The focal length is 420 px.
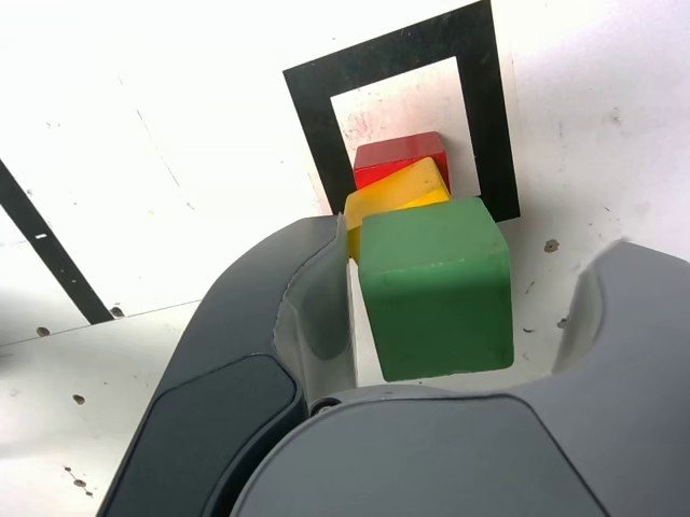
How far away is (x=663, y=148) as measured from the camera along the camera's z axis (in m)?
0.204

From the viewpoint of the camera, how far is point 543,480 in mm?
49

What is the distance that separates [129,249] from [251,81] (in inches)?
5.10

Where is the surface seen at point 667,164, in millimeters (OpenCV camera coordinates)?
(162, -47, 207)

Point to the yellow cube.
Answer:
(395, 193)

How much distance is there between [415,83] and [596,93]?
84 millimetres

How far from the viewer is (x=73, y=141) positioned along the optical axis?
22.7cm

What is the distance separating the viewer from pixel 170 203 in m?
0.240

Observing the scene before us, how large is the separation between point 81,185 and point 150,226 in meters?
0.044

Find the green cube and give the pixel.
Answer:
(437, 285)

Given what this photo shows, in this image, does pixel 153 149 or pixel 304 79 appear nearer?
pixel 304 79

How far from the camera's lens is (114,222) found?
249 mm

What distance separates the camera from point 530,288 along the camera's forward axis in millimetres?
247

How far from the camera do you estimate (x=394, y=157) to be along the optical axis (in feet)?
0.604

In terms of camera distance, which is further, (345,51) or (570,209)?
(570,209)

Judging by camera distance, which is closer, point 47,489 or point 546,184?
point 546,184

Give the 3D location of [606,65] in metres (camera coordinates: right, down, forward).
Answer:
(0.120, -0.088, 0.189)

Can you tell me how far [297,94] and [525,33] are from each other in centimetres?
10.8

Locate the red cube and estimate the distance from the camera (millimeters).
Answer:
(399, 155), 185 millimeters

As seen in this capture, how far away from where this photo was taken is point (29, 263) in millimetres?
269
